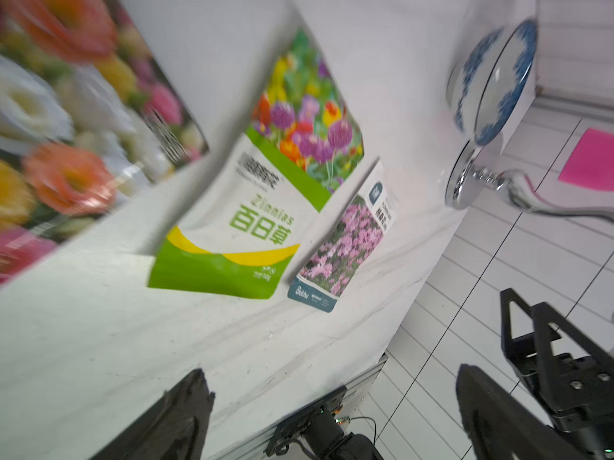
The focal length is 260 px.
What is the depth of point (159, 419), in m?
0.070
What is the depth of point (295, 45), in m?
0.161
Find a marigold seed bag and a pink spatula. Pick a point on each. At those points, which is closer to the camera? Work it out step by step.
Marigold seed bag: pixel (229, 248), depth ≈ 19.7 cm
Pink spatula: pixel (611, 164), depth ≈ 36.6 cm
Comparison: 19.7 < 36.6
Closer to the camera: marigold seed bag
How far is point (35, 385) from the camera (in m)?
0.158
